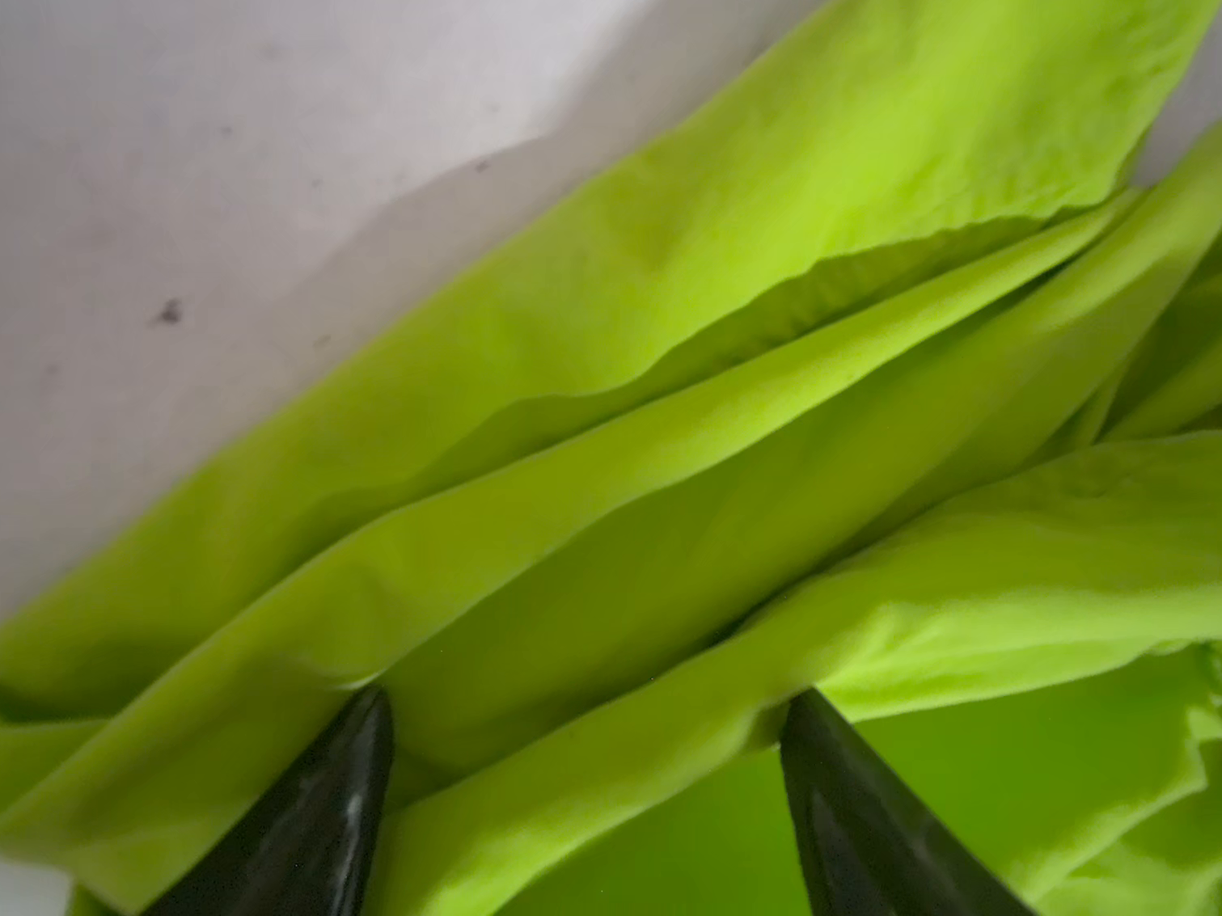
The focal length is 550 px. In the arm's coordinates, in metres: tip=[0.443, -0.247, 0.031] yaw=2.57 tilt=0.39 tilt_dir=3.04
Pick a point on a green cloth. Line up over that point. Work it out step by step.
Green cloth: at (854, 348)
Where the gripper would land: (585, 728)
Gap right in the picture ≈ 0.050 m
Gap up in the picture ≈ 0.059 m
Picture right, in the arm's axes = (cos(yaw), sin(yaw)) = (cos(2.57), sin(2.57)) = (-0.841, 0.541)
Picture up, in the arm's axes = (-sin(yaw), cos(yaw)) = (-0.541, -0.841)
Move = gap right · picture right + gap up · picture up = 0.050 · (-0.841, 0.541) + 0.059 · (-0.541, -0.841) = (-0.074, -0.023) m
Goal = tip + move = (0.443, -0.247) + (-0.074, -0.023) = (0.369, -0.270) m
Length of the move = √((-0.074)² + (-0.023)²) = 0.077 m
Lined up before the move (within 0.02 m)? 0.077 ≥ 0.02, so no
